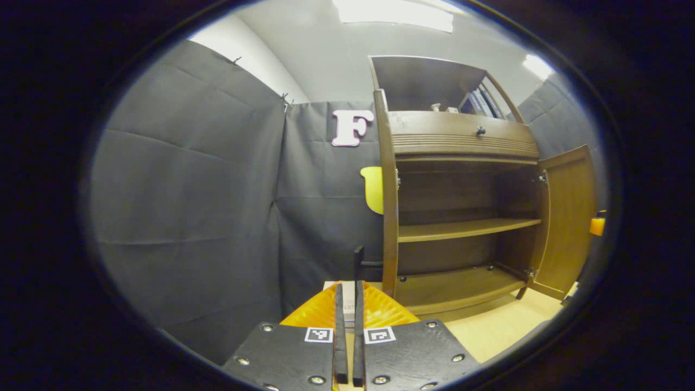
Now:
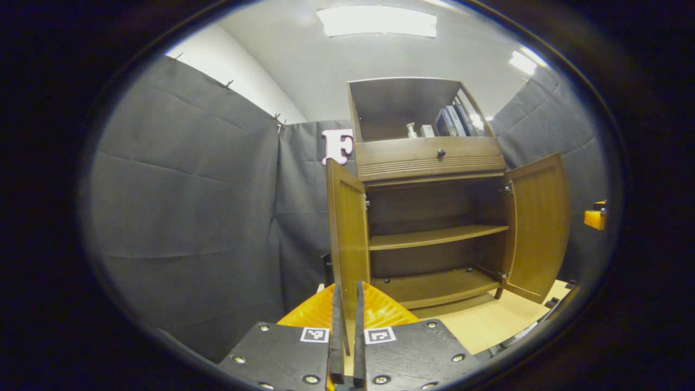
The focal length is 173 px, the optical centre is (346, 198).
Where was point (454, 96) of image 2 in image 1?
[479, 83]
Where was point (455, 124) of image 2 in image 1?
[484, 108]
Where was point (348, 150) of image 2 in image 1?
[362, 131]
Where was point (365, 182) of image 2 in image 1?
[397, 155]
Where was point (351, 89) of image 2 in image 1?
[373, 63]
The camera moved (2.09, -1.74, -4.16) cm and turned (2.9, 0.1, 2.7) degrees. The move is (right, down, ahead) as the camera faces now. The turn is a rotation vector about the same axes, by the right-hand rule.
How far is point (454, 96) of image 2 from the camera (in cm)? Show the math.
Match in image 1: (479, 83)
Lens distortion: too large to triangulate
Depth ≈ 21.9 cm
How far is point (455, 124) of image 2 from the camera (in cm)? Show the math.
Match in image 1: (484, 108)
Lens distortion: too large to triangulate
Depth ≈ 19.1 cm
